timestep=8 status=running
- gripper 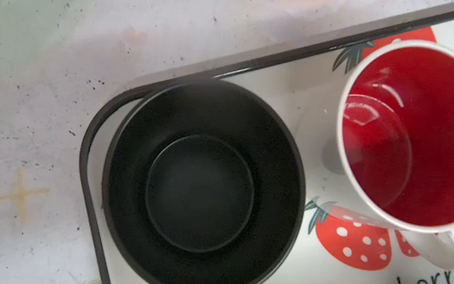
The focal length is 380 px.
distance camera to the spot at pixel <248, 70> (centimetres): 24.4
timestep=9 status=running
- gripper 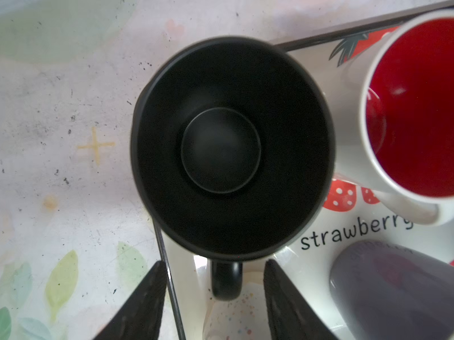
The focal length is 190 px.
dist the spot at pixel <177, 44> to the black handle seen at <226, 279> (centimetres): 17.3
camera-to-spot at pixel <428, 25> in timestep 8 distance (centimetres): 26.1
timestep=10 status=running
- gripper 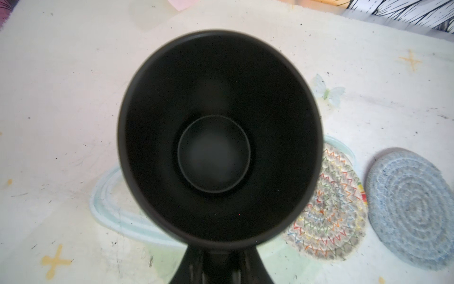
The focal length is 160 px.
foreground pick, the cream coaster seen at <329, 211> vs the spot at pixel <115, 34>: cream coaster seen at <329, 211>
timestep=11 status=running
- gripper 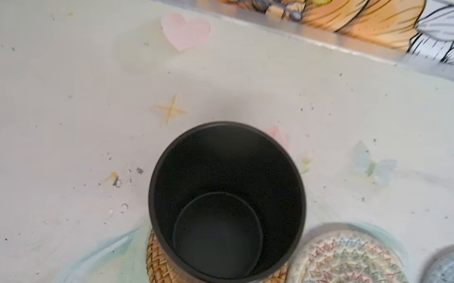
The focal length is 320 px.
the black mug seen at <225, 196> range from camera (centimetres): 25.5
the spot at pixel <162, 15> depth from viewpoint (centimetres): 35.7
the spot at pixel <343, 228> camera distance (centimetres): 26.2
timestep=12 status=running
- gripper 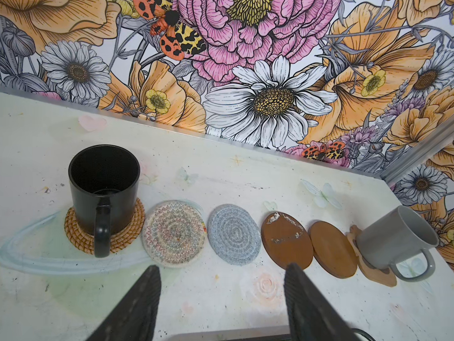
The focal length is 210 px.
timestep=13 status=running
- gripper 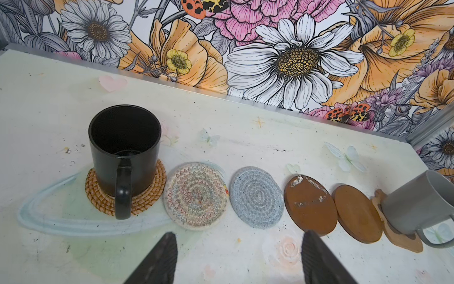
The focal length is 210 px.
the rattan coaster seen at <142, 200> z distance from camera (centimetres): 32.4
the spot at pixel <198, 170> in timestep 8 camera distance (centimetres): 23.8
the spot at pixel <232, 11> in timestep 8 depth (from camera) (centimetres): 26.8
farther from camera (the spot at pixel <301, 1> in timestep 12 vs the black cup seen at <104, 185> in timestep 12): spot at pixel <301, 1> in timestep 12
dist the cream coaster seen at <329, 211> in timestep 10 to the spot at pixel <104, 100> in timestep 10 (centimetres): 26.0
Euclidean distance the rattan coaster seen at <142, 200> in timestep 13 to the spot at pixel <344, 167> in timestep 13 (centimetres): 45.7
